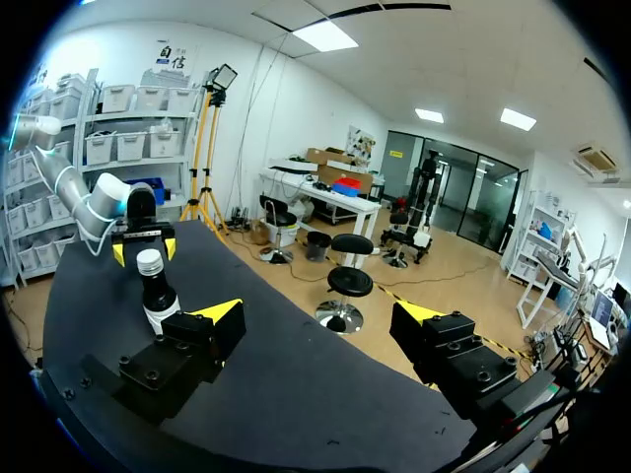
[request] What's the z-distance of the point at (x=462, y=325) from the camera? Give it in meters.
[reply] Seen from the camera, the point at (x=462, y=325) lies at a depth of 0.06 m.
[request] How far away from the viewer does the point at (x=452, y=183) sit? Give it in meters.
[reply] The point at (x=452, y=183) lies at roughly 4.66 m from the camera.
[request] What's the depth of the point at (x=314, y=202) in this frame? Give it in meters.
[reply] Looking through the camera, the point at (x=314, y=202) is about 3.64 m away.
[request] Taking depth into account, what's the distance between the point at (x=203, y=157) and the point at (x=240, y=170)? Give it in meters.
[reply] The direct distance between the point at (x=203, y=157) and the point at (x=240, y=170) works out to 0.60 m.
